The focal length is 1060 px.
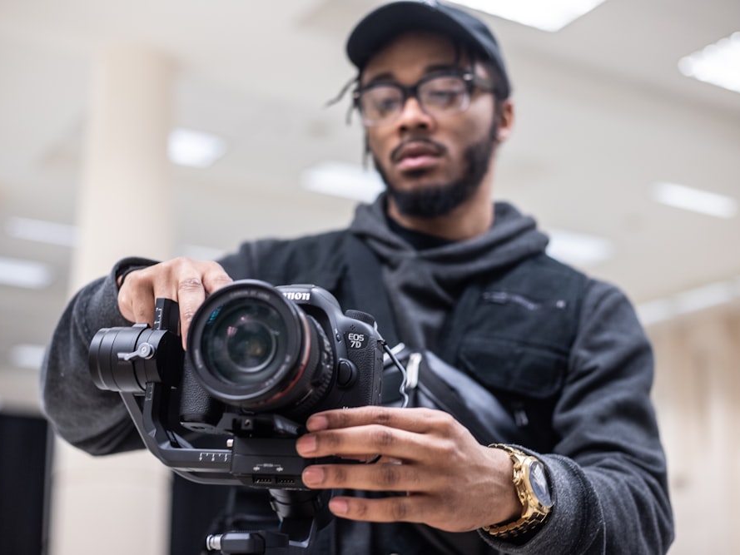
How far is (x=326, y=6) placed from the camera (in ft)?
16.3

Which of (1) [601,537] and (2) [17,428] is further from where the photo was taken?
(2) [17,428]

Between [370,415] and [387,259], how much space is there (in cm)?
68

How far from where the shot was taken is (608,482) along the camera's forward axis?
128 cm

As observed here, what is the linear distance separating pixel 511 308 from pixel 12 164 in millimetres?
5857

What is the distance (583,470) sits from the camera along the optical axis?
1.24 meters

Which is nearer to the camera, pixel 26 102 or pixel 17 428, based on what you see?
pixel 26 102

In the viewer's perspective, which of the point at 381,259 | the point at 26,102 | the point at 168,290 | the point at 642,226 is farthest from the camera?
the point at 642,226

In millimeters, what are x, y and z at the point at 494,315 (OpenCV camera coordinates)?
(182, 56, 1548)

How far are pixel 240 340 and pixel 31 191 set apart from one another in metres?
6.62

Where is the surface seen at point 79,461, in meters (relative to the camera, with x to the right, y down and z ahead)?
(-1.27, 0.80, 4.64)

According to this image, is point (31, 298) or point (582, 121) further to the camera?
point (31, 298)

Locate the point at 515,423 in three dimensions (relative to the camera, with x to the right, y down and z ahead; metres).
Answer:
(0.20, 0.20, 1.46)

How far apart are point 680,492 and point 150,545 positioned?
6442mm

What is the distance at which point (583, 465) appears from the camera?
1367 millimetres

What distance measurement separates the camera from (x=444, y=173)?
1686mm

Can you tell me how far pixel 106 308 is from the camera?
50.3 inches

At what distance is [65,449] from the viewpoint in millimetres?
4736

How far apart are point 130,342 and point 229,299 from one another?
0.58 feet

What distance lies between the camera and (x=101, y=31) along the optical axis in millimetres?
5013

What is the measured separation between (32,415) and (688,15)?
996 centimetres

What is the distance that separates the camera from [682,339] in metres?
10.1

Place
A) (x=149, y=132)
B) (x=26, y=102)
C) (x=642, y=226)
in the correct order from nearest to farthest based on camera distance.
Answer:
1. (x=149, y=132)
2. (x=26, y=102)
3. (x=642, y=226)
